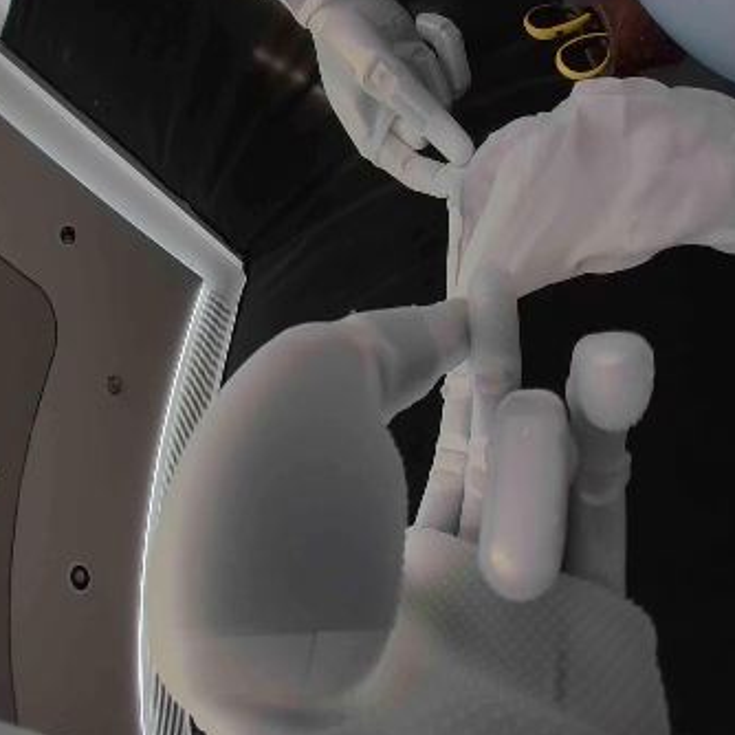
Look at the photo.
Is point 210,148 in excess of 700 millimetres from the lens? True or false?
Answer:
True
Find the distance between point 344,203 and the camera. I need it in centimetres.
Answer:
114.1 centimetres, roughly.
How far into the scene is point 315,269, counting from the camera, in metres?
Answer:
1.115 metres from the camera.
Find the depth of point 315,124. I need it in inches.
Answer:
About 42.0 inches.
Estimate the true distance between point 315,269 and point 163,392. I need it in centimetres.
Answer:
Roughly 76.3 centimetres.
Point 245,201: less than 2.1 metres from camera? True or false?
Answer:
True
